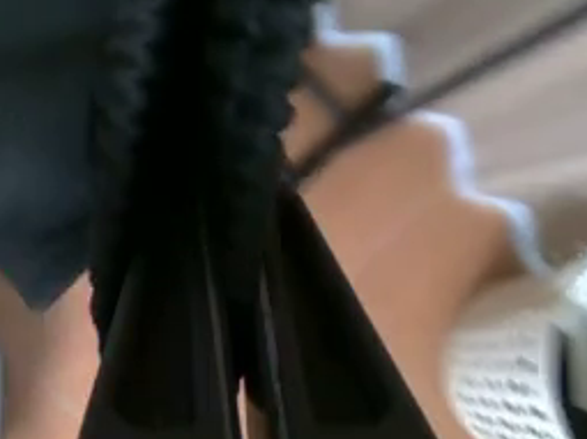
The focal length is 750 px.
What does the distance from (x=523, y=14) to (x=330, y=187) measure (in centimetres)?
42.6

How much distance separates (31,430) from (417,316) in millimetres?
700

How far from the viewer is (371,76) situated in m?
1.421

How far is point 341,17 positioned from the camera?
1.388m

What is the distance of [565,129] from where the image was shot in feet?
4.125

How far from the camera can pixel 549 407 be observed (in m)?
1.155

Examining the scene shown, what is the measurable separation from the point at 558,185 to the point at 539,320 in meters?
0.302

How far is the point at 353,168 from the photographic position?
138.8 cm

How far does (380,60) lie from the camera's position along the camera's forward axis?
1.432 m

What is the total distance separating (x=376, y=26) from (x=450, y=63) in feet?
0.566

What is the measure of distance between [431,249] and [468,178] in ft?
0.516

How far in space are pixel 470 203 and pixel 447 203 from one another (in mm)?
47

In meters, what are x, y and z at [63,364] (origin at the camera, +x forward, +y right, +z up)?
(1.175, -0.373, -0.236)

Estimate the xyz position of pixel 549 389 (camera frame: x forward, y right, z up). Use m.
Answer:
(1.144, 0.358, -0.244)

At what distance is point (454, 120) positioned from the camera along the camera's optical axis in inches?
58.00

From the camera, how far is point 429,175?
1439 mm

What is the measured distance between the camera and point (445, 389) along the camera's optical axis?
139.7 centimetres

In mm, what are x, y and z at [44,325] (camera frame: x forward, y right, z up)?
(1167, -401, -171)
